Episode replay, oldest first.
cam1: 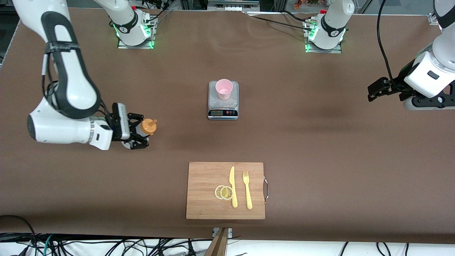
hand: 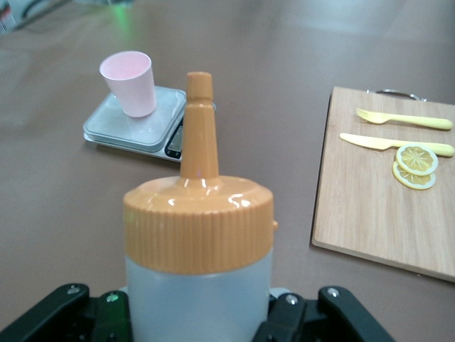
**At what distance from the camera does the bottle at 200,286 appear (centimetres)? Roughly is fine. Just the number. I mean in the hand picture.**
8

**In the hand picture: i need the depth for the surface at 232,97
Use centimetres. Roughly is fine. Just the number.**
55

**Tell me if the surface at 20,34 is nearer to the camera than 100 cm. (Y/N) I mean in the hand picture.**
Y

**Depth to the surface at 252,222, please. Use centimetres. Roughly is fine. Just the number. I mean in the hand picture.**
8

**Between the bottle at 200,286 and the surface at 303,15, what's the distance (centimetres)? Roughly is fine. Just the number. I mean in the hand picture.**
84

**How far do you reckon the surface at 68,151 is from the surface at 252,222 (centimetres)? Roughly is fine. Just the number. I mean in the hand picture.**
49

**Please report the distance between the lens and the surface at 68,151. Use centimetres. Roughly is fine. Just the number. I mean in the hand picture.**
48

